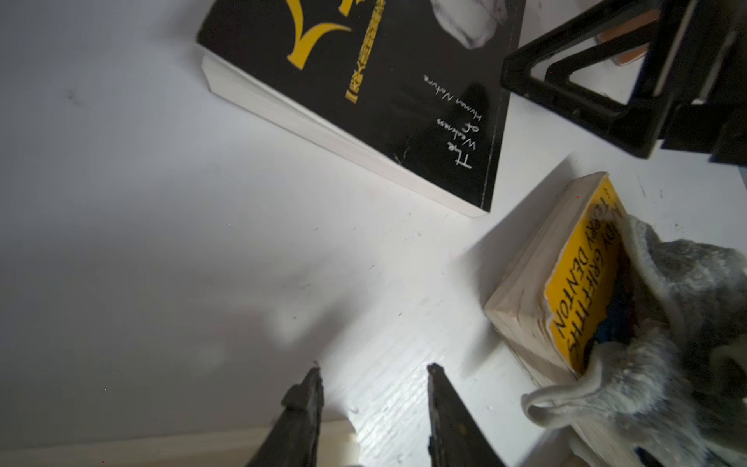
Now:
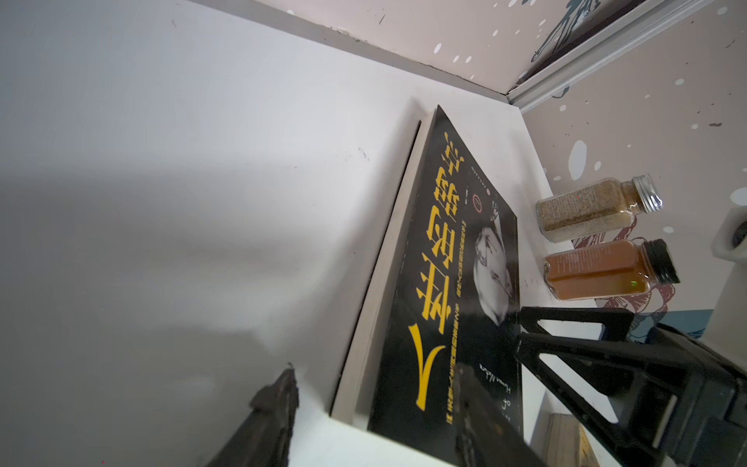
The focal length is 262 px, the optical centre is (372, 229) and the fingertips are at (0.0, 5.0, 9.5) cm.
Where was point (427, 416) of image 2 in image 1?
[308, 77]
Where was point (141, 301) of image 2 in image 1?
out of view
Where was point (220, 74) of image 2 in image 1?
out of view
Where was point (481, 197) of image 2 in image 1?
out of view
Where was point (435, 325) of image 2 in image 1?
[331, 2]
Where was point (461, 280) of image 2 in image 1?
out of view
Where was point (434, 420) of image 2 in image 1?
[324, 89]
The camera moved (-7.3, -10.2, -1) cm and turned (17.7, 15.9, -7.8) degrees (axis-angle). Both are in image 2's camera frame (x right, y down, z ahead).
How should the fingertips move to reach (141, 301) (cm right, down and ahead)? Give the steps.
In image 1: out of view, so can't triangulate
Estimated depth ≈ 8.4 cm
Right of the camera = (x - centre x) * depth / focal length = (141 - 372) * 8.4 / 262 = -7.4 cm
Down from the camera = (y - centre y) * depth / focal length = (301 - 229) * 8.4 / 262 = 2.3 cm
From the fingertips = (right, down, depth) - fingertips = (-7.4, 2.3, 8.4) - (0.0, 5.0, 9.5) = (-7.4, -2.7, -1.1) cm
Would the fingertips close on that exact spot? no
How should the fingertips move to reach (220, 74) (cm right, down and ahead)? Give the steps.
In image 1: out of view, so can't triangulate
Estimated depth ≈ 12.4 cm
Right of the camera ≈ -7.2 cm
Down from the camera ≈ -6.9 cm
From the fingertips = (right, down, depth) - fingertips = (-7.2, -6.9, 12.4) - (0.0, 5.0, 9.5) = (-7.2, -11.9, 2.9) cm
Would the fingertips close on that exact spot? no
